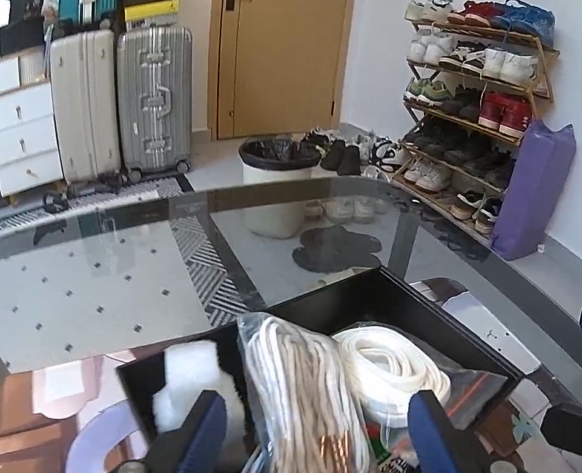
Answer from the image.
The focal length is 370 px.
**Question:** Distance from camera: which is greater, the spot at (462, 255) or the spot at (551, 178)?
**Answer:** the spot at (551, 178)

**Question:** distance from camera to the spot at (529, 423)?
**Answer:** 20.9 centimetres

**Question:** Between the spot at (483, 128) and the spot at (397, 435), which is nearer the lens?
**Answer:** the spot at (397, 435)

**Question:** Which sits further from the lens, the spot at (86, 328) or the spot at (510, 446)?
**Answer:** the spot at (86, 328)

**Question:** Report the point-to-point distance between the spot at (510, 446) and the spot at (529, 423).
**Answer:** 3.1 centimetres

**Question:** If you stretched a string from the spot at (462, 255) straight to the spot at (551, 178), how long would it be?
**Answer:** 109.7 centimetres

